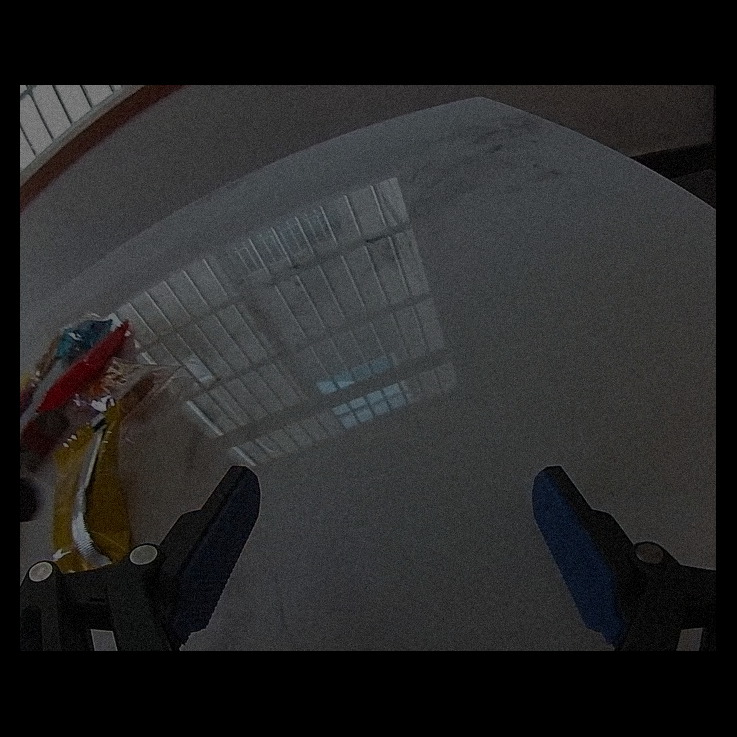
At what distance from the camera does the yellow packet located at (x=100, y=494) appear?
15.8 cm
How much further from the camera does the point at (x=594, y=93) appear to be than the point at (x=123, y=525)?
80.9 cm
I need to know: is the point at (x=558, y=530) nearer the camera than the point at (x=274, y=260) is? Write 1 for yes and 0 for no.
1
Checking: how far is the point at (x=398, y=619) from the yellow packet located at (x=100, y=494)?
14.9 cm
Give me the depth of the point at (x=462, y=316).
18.5 cm
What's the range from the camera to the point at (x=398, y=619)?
10.7 cm
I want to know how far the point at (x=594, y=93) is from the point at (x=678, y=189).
123.9 cm
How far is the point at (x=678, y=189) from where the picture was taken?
20.0 cm
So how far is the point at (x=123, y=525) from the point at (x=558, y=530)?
18.5 cm
